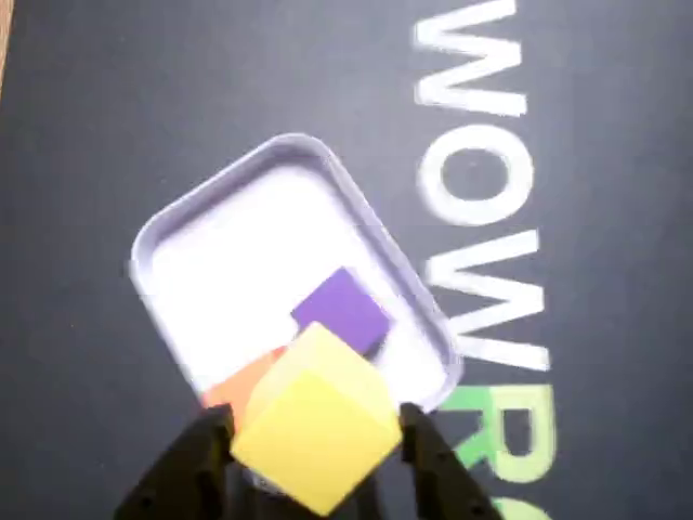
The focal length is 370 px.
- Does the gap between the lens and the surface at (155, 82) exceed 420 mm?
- no
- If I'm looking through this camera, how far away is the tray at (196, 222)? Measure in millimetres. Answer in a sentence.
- The tray at (196, 222) has a depth from the camera of 168 mm.
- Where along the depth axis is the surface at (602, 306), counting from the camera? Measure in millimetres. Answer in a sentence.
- Looking through the camera, the surface at (602, 306) is about 156 mm away.
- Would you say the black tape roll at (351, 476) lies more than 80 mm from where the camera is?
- I don't see a black tape roll.
